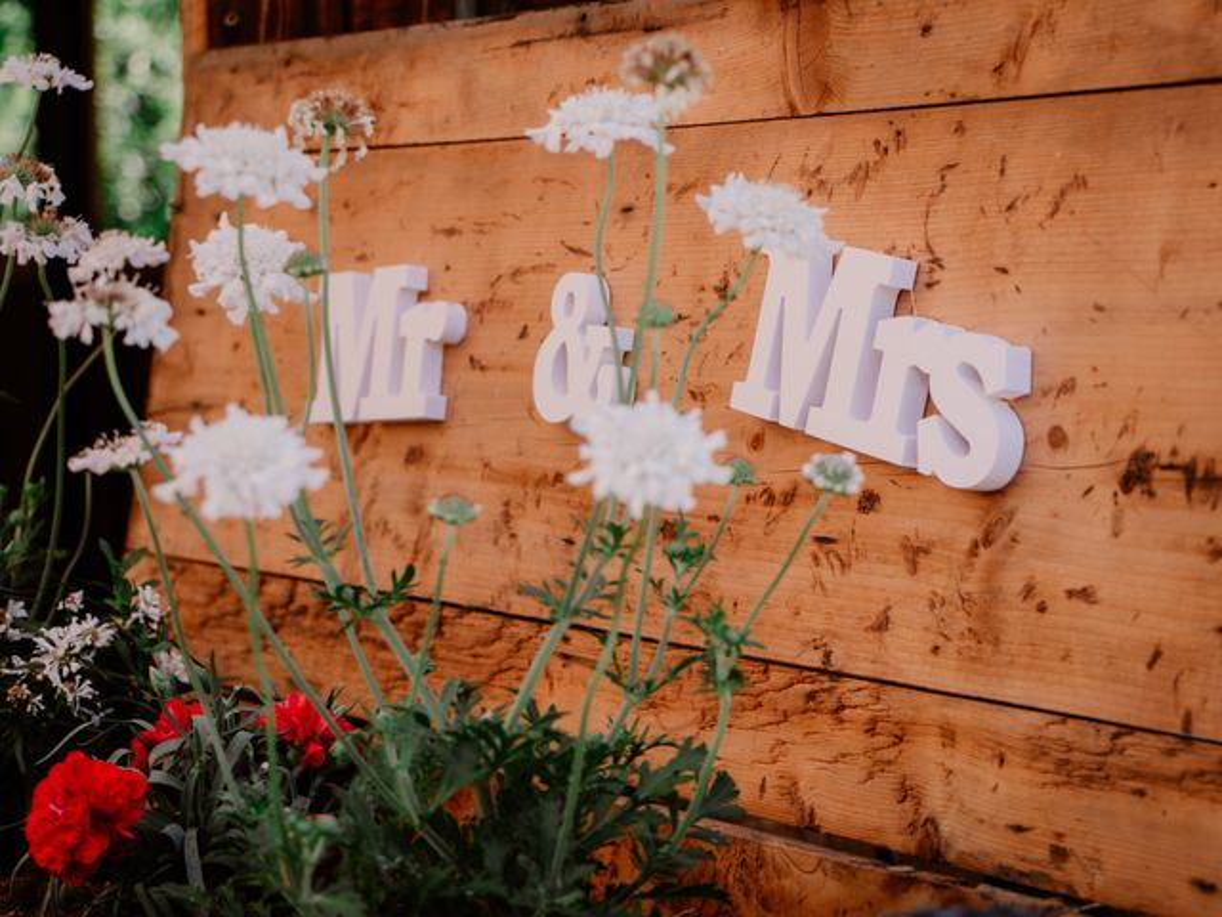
The real-world width of the thin plant stem at pixel [230, 570] is close to 0.3 centimeters.
A ruler laid along the white flower at pixel [243, 467] would read about 5.7 centimeters.
In reality, the red carnation at pixel [84, 816] is 4.8 centimeters wide.
Comparing the red carnation at pixel [84, 816] and the thin plant stem at pixel [230, 570], the more distant object is the red carnation.
The camera depth at the white flower at pixel [243, 467] is 67.7 centimeters.
